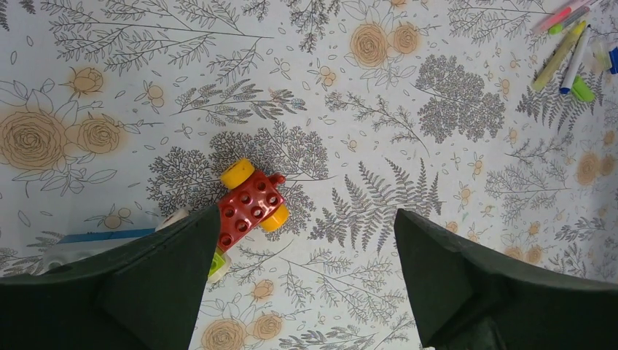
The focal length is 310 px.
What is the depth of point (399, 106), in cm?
31.2
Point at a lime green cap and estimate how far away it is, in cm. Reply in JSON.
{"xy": [580, 89], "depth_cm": 38.6}
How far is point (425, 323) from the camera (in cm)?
11.0
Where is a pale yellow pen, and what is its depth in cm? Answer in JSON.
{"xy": [539, 83], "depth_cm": 36.6}
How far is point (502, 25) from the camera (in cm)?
34.0
